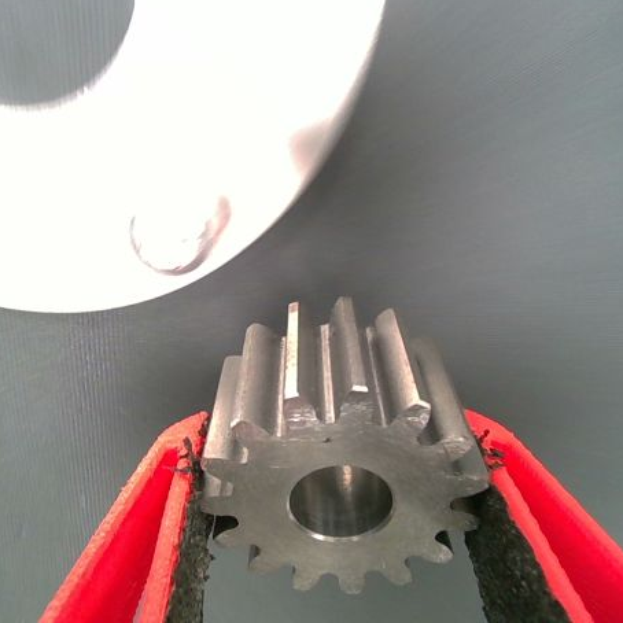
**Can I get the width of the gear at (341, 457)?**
About 0.041 m across.

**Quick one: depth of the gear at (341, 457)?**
Somewhere near 0.074 m.

